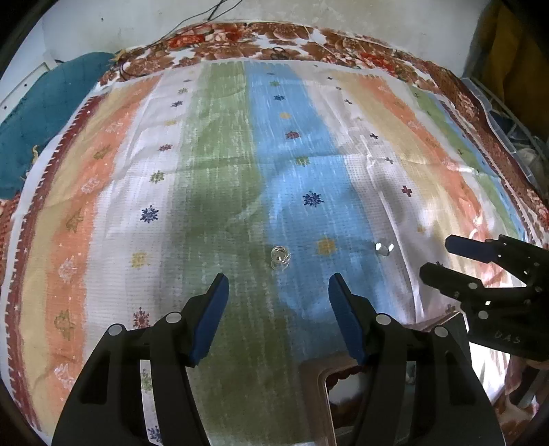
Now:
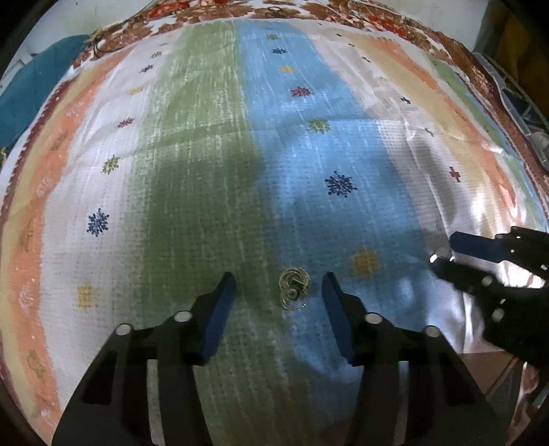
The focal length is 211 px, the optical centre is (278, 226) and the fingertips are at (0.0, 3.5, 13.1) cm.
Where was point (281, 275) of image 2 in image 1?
[273, 249]
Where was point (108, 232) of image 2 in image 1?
[158, 221]
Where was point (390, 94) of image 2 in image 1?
[362, 132]
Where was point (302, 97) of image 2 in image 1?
[293, 139]
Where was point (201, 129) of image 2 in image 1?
[224, 159]
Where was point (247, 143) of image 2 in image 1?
[255, 171]
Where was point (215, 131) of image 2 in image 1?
[233, 162]
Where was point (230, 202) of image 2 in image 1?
[243, 207]
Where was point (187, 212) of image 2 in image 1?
[216, 212]
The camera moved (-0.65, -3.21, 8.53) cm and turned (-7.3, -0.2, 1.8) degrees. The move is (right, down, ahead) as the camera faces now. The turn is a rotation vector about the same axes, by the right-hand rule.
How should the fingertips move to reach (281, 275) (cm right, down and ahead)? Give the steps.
Match in image 1: (273, 249)
Lens distortion: small
Without the rotation = (273, 249) rotated by (7.3, 0.2, -1.8) degrees = (274, 222)
Disparity in y = 222 - 275 = -53 px
Pixels from centre = 222 - 226 = -4 px
Depth = (focal length · move down - pixels from centre · move ahead) / disparity = (211 · (-3.21) - (-4) · 8.53) / (-53) = (-677.31 - (-34.12)) / (-53) = -643.19 / (-53) = 12.1 cm
Right of the camera = (x - centre x) · depth / focal length = (281 - 278) · 12.1 / 211 = 0.2 cm
Down from the camera = (y - centre y) · depth / focal length = (275 - 226) · 12.1 / 211 = 2.8 cm
From the fingertips = (right, down, depth) - fingertips = (0.2, 2.8, 12.1) - (0.0, 3.5, 13.1) = (0.2, -0.7, -1.0) cm
Is that point where the fingertips would close? yes
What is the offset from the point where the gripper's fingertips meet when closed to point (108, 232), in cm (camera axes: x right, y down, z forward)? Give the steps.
Match in image 1: (158, 221)
Lens distortion: too large to triangulate
Depth ≈ 11.6 cm
Right of the camera ≈ -12.3 cm
Down from the camera ≈ 0.4 cm
From the fingertips = (right, down, depth) - fingertips = (-12.3, 0.4, 11.6) - (0.0, 3.5, 13.1) = (-12.3, -3.1, -1.5) cm
Is that point where the fingertips would close? no
